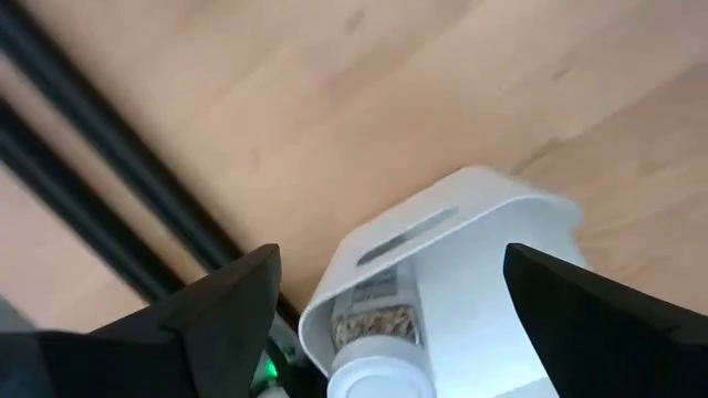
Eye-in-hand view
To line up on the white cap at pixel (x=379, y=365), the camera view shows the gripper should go down.
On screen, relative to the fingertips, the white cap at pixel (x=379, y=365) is lower.
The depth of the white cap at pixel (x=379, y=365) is 0.137 metres.
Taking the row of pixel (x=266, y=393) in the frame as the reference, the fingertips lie above it.
